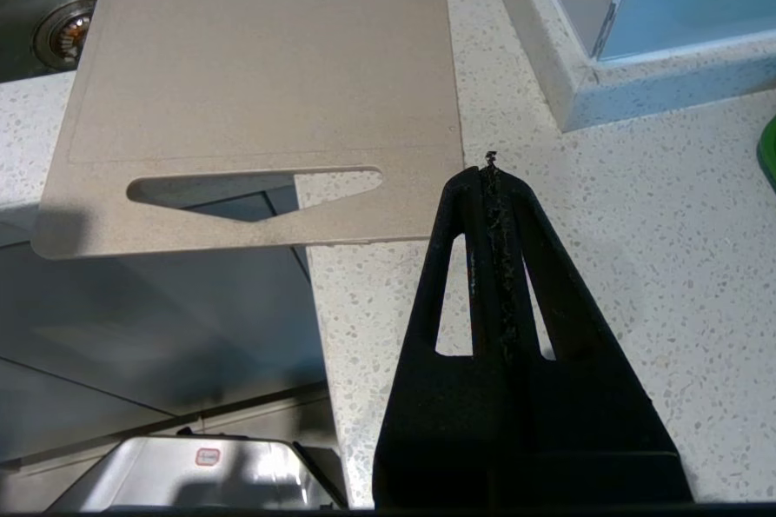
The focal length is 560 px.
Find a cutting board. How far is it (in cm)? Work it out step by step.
Pixel: (267, 63)
Edges: (76, 76), (452, 56)
Span in the image = sqrt((452 - 76)^2 + (76 - 56)^2) = 377 px
Physical span: about 25.5 cm
Distance = focal length * physical span / span in the image = 560 * 25.5 / 377 = 37.9 cm
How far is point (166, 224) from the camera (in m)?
0.329
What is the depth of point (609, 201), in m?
0.343
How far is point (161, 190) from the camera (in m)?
0.345
